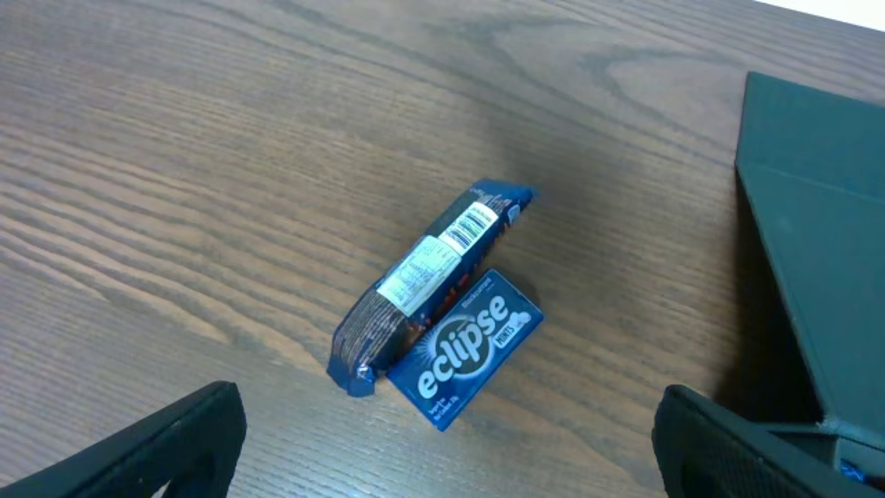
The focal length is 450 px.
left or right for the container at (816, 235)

right

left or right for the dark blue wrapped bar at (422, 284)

left

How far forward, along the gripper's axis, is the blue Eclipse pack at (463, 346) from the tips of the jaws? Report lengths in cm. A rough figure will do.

roughly 11 cm

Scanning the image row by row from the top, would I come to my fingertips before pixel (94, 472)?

yes

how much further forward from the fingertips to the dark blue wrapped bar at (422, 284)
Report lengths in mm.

roughly 126 mm

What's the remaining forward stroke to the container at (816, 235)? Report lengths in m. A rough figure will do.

roughly 0.15 m

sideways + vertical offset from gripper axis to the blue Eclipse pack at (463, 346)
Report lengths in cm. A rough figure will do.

right 1 cm, down 7 cm

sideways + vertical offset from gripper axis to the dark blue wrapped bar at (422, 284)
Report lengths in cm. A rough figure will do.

left 1 cm, down 4 cm

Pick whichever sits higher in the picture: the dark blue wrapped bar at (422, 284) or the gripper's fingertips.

the dark blue wrapped bar at (422, 284)

